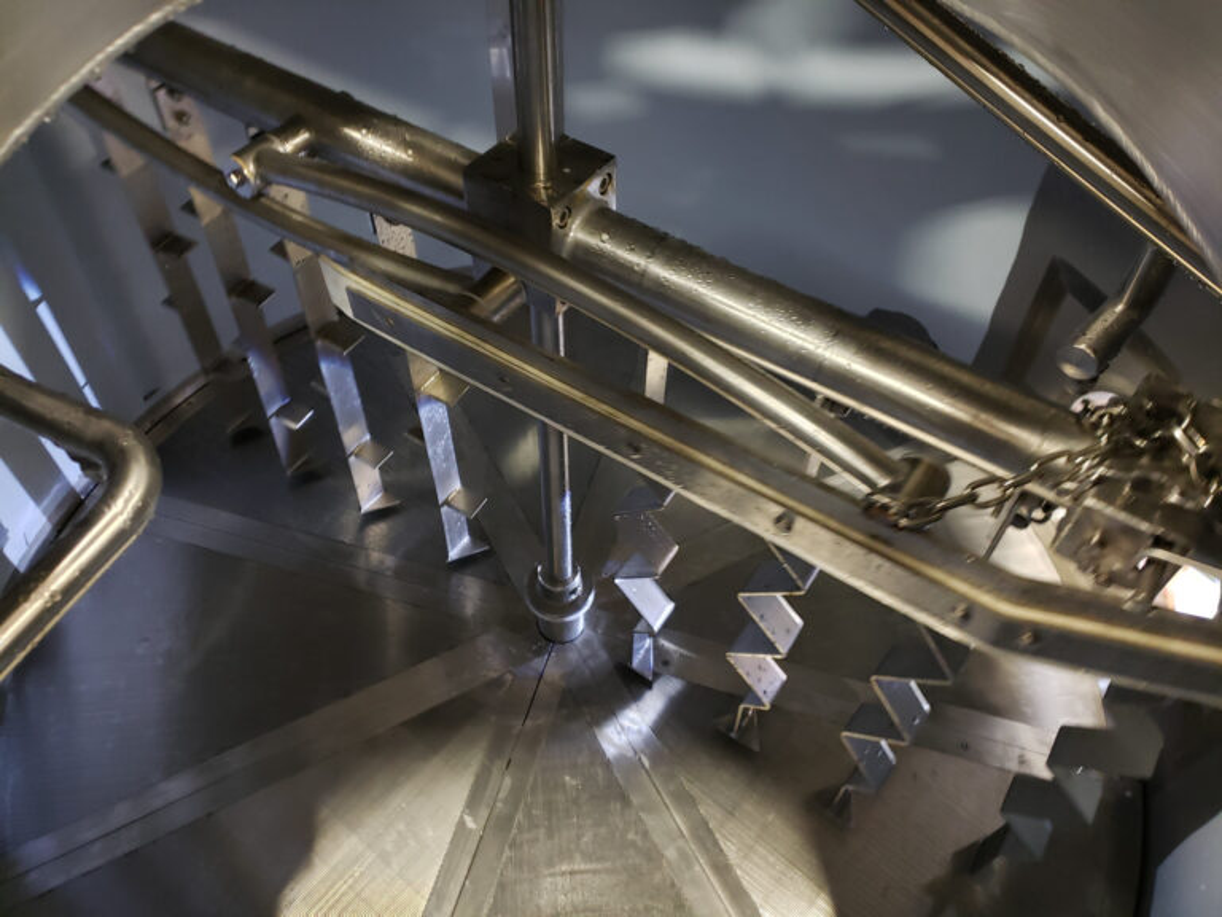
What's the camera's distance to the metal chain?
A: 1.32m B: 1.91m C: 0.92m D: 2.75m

A

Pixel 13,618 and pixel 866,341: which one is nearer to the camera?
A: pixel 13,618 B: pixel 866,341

A

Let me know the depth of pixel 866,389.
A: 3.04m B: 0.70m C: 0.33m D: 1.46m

D

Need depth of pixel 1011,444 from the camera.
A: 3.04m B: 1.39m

B

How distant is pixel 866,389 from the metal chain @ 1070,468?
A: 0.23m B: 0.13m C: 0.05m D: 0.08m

A

